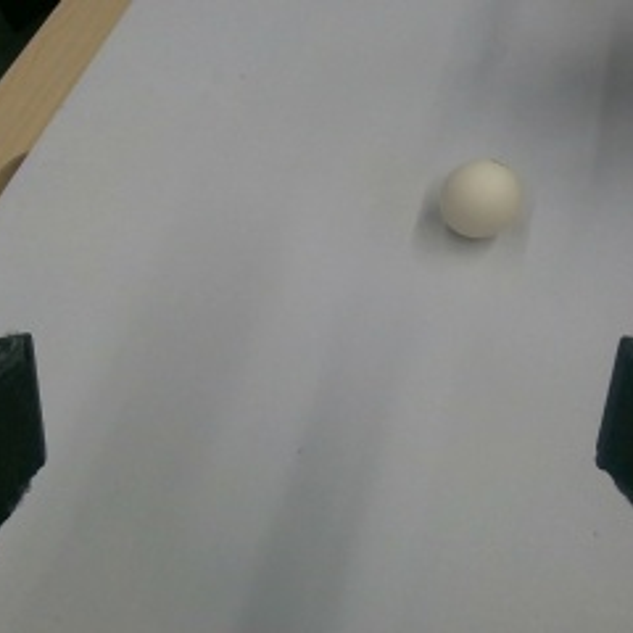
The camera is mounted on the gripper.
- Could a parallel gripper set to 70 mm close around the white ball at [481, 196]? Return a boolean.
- True
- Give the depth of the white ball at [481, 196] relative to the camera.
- 11 in
